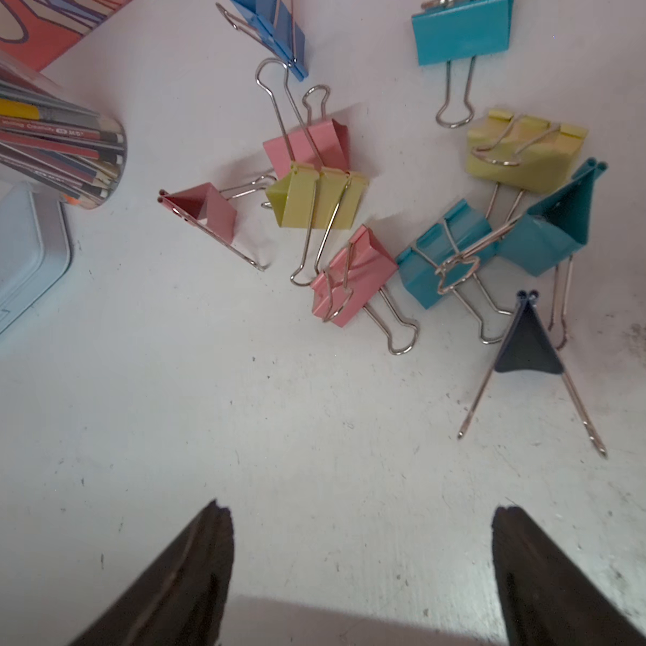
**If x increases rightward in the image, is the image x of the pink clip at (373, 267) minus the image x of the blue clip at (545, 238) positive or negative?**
Negative.

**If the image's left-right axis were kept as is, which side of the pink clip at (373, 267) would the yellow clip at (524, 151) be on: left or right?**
Right.

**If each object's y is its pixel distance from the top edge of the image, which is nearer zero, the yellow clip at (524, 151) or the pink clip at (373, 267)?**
The yellow clip.

